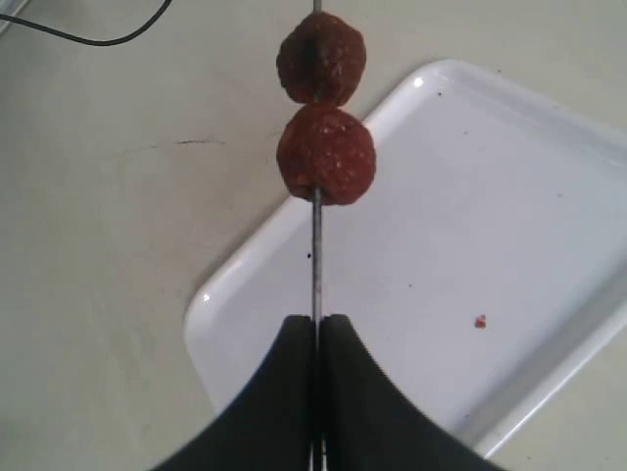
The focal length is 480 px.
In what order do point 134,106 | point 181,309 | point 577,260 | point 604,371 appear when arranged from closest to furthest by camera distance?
point 604,371 < point 577,260 < point 181,309 < point 134,106

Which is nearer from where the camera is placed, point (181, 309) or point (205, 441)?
point (205, 441)

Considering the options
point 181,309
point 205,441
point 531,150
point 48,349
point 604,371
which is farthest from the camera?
point 48,349

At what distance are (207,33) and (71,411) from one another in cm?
38.2

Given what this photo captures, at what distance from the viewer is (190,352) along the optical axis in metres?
0.326

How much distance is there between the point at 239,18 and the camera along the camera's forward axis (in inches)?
19.75

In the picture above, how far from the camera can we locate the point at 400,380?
246mm

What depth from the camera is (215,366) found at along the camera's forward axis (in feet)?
1.020

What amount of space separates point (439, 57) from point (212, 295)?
227 millimetres

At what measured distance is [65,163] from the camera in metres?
0.557

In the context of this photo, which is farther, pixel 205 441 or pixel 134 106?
pixel 134 106

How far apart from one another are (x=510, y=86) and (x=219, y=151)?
0.237 meters

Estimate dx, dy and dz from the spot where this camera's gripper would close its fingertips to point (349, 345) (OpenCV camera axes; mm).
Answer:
(6, -7, -22)

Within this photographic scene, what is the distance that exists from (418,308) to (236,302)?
0.420 feet

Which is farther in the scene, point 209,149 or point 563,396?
point 209,149

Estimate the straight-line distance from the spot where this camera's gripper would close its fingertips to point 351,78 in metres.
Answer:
0.068

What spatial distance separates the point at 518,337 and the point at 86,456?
297 millimetres

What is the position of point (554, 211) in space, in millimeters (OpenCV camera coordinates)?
(121, -2, 244)

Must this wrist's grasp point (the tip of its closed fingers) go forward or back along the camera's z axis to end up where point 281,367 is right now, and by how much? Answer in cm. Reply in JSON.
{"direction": "back", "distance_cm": 3.1}

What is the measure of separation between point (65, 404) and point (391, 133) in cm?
31.8

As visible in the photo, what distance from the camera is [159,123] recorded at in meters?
0.491

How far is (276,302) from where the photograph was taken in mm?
308

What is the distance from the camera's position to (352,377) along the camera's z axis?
0.086 metres

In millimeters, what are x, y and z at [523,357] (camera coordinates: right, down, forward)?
(96, 65, 222)

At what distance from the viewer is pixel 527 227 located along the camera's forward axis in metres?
0.248

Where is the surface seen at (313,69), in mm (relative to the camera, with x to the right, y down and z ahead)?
(0, -36, 119)

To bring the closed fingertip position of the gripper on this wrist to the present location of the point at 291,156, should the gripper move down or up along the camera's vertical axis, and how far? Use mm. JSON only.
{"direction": "up", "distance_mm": 48}
